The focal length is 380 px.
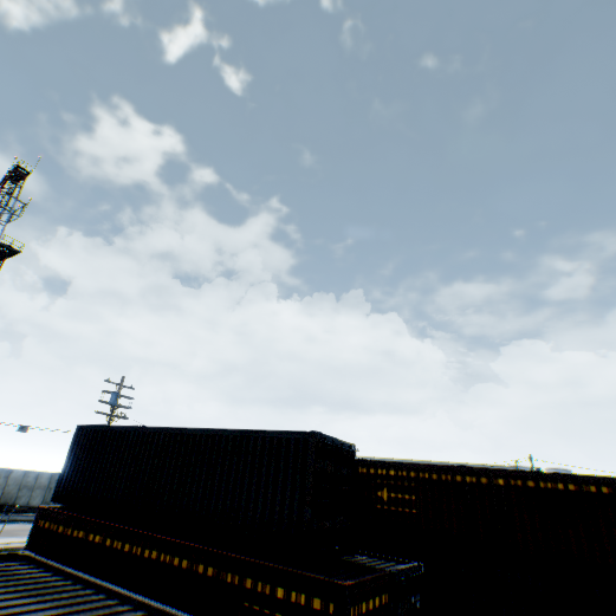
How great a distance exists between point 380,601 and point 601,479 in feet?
30.9

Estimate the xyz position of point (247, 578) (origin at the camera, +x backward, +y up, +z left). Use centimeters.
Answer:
(-908, -619, 144)

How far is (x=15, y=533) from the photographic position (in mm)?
25602

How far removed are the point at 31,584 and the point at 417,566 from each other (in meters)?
10.0

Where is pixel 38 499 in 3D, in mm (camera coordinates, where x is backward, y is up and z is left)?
(-34058, -17321, 24593)

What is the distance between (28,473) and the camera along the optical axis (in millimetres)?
33587

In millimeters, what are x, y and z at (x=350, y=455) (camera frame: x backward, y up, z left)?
(-12629, -4713, -1289)

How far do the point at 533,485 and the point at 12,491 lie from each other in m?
39.3

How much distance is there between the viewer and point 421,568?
1183cm

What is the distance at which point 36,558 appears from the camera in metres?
6.79

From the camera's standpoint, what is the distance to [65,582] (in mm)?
6020

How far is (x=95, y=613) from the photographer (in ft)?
16.4

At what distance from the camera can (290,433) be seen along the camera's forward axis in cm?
1137

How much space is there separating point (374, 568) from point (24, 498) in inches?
1448

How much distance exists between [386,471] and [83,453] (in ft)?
42.4

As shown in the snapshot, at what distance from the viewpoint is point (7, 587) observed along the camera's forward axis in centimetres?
551

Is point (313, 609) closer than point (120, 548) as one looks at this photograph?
Yes

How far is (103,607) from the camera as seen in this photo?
5.29 metres

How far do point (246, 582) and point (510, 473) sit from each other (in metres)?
10.8
